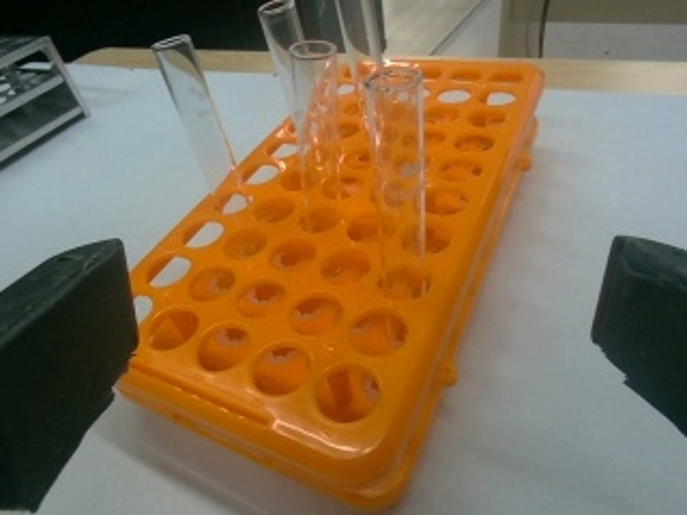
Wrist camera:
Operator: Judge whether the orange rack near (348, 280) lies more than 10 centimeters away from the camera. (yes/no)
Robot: Yes
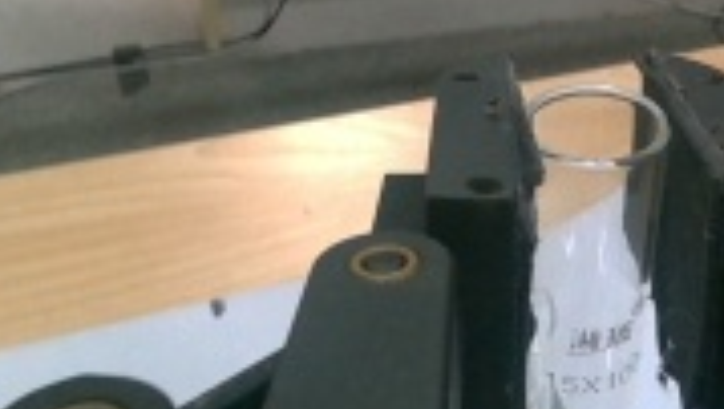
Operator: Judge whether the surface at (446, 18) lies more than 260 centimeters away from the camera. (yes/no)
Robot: No
